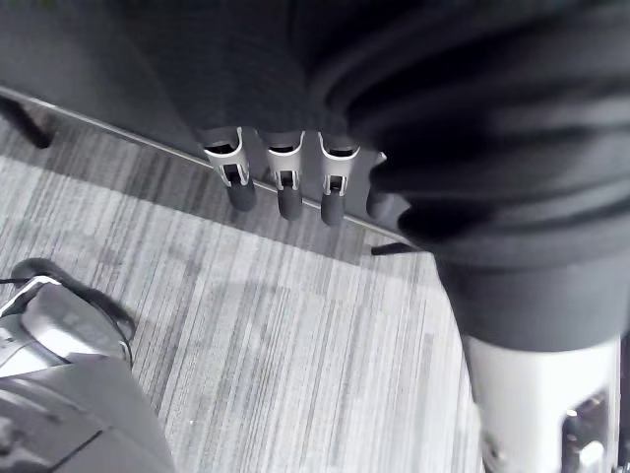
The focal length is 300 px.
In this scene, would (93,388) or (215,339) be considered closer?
(93,388)

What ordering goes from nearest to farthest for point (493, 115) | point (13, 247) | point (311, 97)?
point (493, 115) < point (311, 97) < point (13, 247)

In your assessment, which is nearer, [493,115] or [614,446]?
[493,115]

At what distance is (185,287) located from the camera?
21.34 inches

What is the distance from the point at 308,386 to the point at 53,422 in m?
0.507

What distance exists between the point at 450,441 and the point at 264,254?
0.647 meters

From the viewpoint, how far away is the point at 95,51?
19.8 cm

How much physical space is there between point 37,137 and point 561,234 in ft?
2.166

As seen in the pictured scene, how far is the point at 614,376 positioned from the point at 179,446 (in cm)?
62.0

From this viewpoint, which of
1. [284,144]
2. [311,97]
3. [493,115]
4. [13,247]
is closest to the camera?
[493,115]

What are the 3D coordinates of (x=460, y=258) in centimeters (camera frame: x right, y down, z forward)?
(3.2, 0.2, 7.1)

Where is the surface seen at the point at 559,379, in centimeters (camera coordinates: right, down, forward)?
(5.9, 3.3, 7.5)

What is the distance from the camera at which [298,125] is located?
0.096 m

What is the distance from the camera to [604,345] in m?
0.072

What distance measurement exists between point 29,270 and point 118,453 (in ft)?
1.509

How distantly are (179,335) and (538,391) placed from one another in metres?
0.561

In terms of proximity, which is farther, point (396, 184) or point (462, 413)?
point (462, 413)

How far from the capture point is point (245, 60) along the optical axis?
76 millimetres

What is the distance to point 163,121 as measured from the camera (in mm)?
267

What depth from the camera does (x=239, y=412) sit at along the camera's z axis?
1.819ft

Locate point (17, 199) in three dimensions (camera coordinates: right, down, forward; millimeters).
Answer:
(-480, -78, 462)

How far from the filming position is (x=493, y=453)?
92mm

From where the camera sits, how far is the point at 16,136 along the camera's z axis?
471 mm
